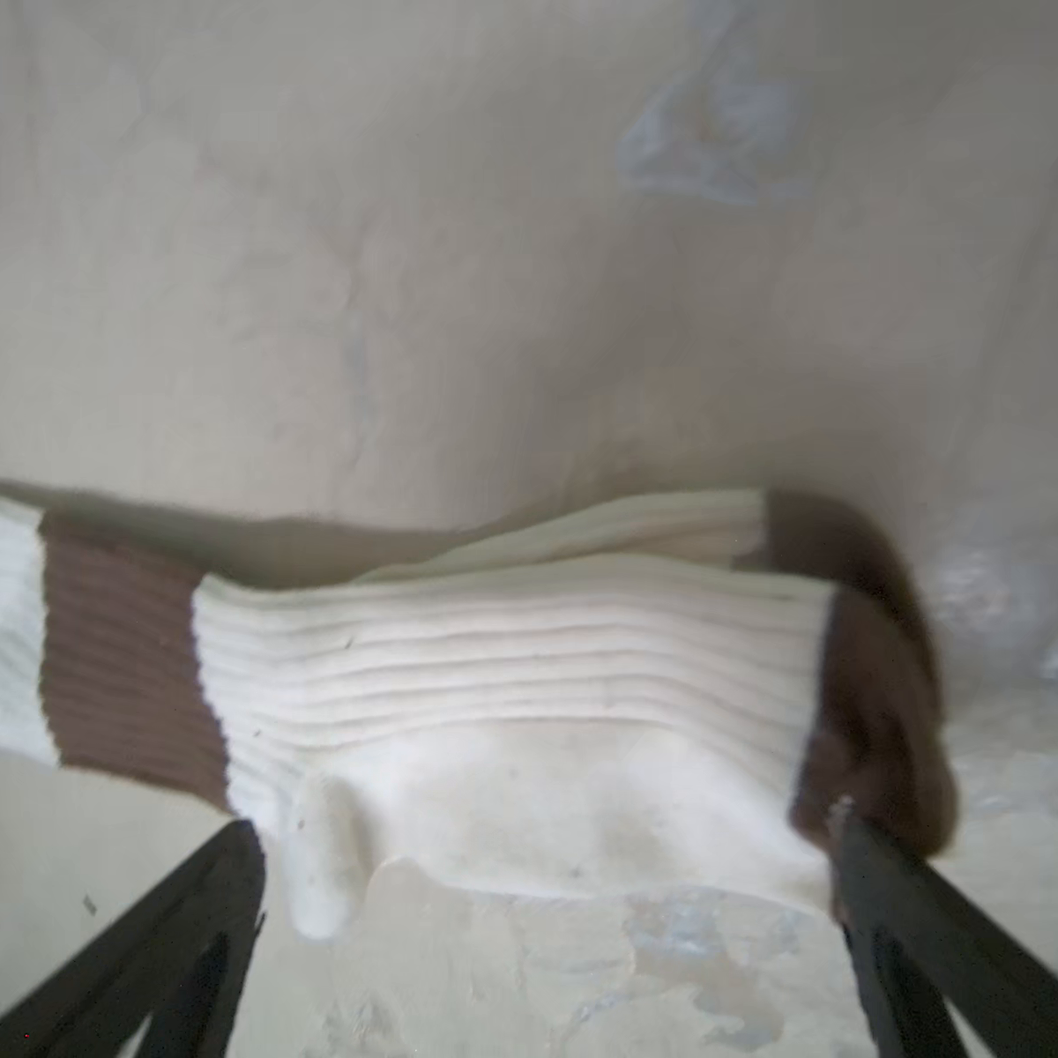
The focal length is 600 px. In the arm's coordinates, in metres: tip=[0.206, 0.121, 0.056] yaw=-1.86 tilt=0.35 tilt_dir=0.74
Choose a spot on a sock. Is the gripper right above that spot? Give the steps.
Sock: at (533, 714)
Spot straight below the gripper: (603, 729)
Offset right in the image: about -0.015 m
Offset up in the image: about 0.001 m
Image right, in the arm's axes = (cos(yaw), sin(yaw)) = (cos(-1.86), sin(-1.86)) = (-0.285, -0.958)
Image up, in the arm's axes = (-sin(yaw), cos(yaw)) = (0.958, -0.285)
Move = offset right * image right + offset up * image up = -0.015 * (-0.285, -0.958) + 0.001 * (0.958, -0.285) = (0.005, 0.014) m
Target = tip + move = (0.206, 0.121) + (0.005, 0.014) = (0.211, 0.135) m
Length of the move = sqrt(0.005^2 + 0.014^2) = 0.015 m
Lined up (within 0.02 m)? 0.015 < 0.02, so yes
